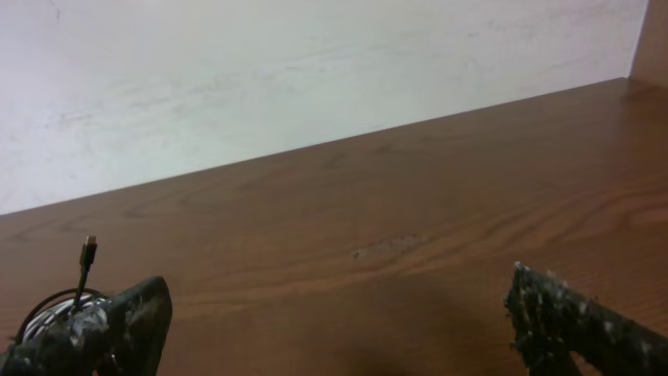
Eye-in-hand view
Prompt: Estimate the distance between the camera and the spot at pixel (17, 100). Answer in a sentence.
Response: The spot at pixel (17, 100) sits about 0.532m away.

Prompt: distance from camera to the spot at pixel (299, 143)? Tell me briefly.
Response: 0.603m, roughly.

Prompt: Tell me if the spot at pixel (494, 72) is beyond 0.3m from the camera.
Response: Yes

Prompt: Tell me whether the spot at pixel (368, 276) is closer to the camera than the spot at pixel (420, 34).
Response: Yes

